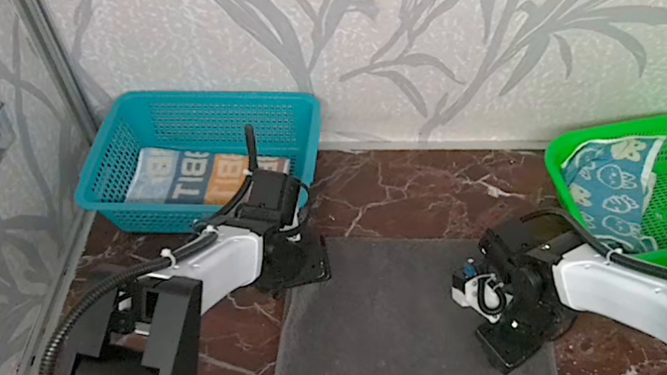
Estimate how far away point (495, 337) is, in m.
0.873
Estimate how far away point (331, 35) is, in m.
1.108
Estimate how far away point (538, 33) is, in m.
1.109
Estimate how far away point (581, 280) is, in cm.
69.2
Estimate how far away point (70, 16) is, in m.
1.067
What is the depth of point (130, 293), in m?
0.583
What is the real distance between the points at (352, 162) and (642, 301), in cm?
69.5
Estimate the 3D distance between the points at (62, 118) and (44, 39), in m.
0.154
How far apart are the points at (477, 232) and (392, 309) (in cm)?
20.8
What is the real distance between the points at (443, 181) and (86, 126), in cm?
62.9
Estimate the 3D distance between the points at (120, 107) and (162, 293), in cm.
72.5
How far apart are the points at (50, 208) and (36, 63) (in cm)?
23.4
